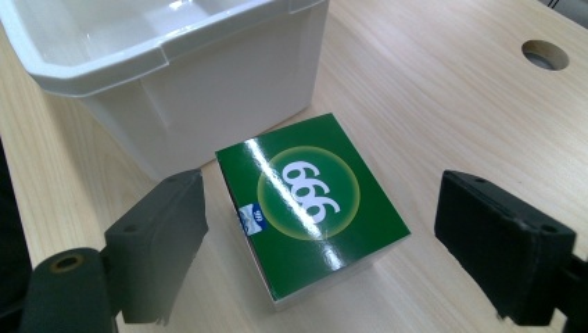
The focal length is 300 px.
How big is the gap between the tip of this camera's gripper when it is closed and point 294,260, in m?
0.04

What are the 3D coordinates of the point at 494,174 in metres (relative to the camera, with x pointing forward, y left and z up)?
(0.249, -0.168, -0.006)

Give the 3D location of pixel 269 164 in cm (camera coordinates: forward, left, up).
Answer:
(16.4, 1.2, 0.2)

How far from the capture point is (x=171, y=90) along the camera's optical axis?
0.532 ft

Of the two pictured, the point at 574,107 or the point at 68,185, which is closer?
the point at 68,185

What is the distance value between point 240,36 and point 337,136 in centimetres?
7.7

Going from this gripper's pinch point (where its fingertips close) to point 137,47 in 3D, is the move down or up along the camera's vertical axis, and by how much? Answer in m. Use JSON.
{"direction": "up", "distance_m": 0.062}

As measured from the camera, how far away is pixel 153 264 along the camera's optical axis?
0.07m

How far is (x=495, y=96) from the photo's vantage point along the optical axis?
0.951 ft

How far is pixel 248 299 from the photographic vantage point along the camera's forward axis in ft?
0.66

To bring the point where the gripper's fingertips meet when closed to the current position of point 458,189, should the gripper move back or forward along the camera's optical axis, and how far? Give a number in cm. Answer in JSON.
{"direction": "back", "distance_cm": 2.5}

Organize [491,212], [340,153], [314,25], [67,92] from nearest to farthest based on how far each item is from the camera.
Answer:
[491,212] < [67,92] < [340,153] < [314,25]

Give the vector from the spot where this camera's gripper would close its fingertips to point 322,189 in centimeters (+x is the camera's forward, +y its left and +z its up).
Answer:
(4.5, -0.6, -0.3)

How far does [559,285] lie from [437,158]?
20.3 centimetres

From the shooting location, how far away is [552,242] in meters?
0.06

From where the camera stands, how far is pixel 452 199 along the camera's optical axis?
9.0cm

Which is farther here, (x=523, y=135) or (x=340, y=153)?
(x=523, y=135)

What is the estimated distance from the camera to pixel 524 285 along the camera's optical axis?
0.07 m

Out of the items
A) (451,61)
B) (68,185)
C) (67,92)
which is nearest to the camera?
(67,92)

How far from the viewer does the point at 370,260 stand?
162 millimetres

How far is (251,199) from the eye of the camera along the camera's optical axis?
0.15 m

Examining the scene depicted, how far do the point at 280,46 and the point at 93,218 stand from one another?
18.5 cm

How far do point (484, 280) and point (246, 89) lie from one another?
168 millimetres

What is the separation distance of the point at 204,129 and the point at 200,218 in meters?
0.12

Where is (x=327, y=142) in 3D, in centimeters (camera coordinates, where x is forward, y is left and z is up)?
(17.3, -2.0, 1.4)

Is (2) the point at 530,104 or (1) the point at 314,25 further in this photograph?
(2) the point at 530,104

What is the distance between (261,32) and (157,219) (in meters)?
0.14
